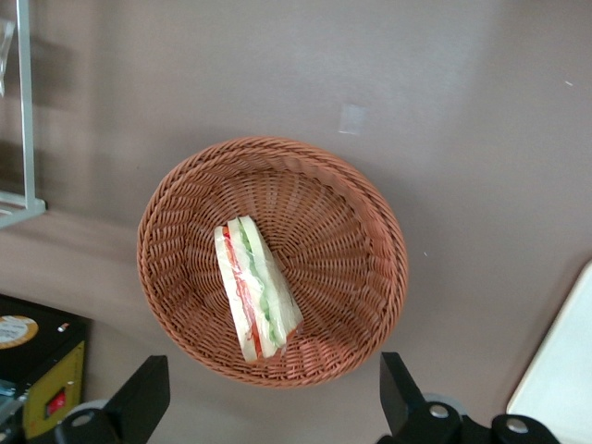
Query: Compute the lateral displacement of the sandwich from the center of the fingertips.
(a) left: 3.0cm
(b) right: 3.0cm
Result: a
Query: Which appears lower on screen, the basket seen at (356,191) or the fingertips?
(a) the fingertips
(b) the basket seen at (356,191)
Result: a
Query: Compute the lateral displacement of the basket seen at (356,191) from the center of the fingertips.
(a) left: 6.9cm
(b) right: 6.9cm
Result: b
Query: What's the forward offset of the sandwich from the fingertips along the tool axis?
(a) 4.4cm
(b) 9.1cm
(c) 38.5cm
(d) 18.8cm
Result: d
